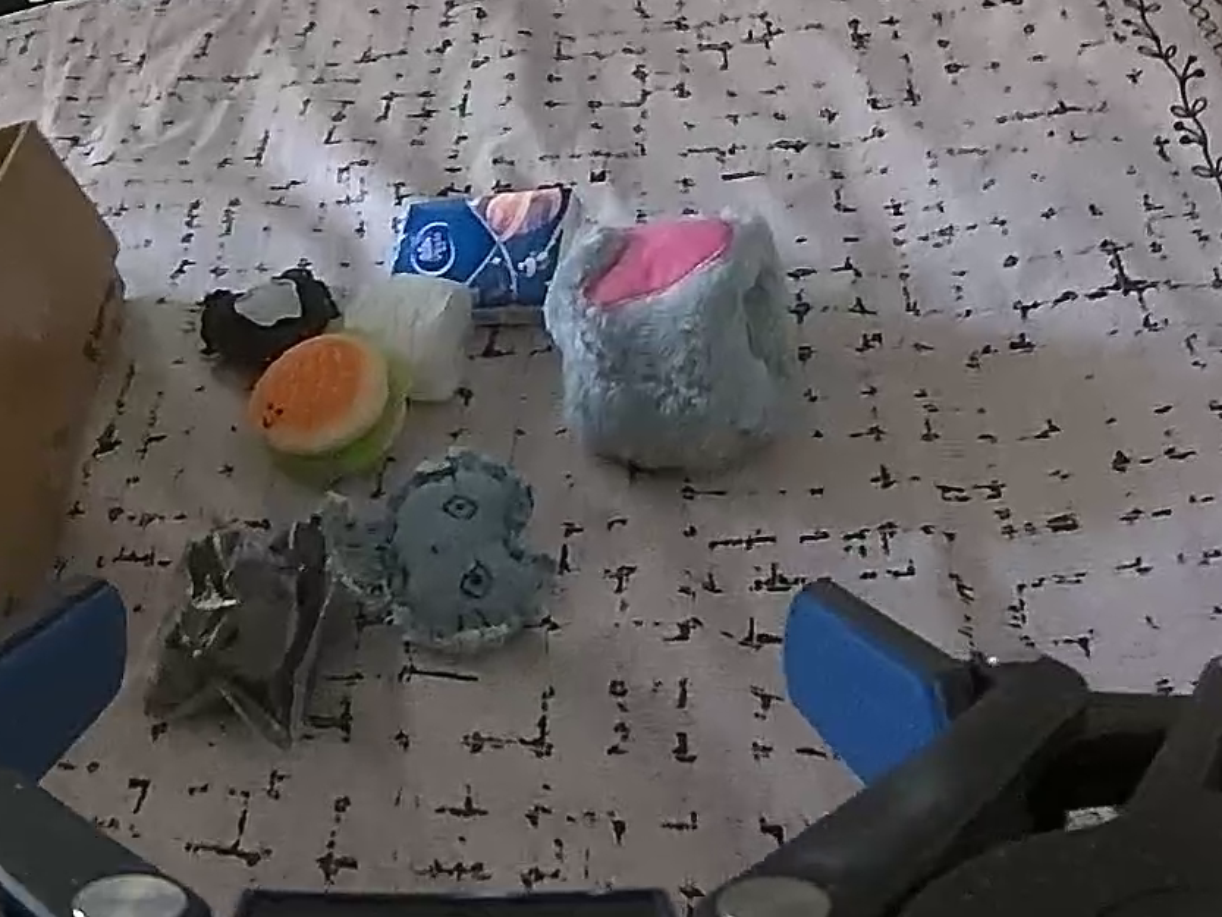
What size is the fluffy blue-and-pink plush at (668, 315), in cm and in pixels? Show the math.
Real span ≈ 8.3 cm
Edges: (661, 218), (680, 474)
Span in pixels = √((680 - 661)² + (474 - 218)²) = 257 px
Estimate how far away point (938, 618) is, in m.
0.295
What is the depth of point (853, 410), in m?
0.365
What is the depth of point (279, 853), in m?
0.298
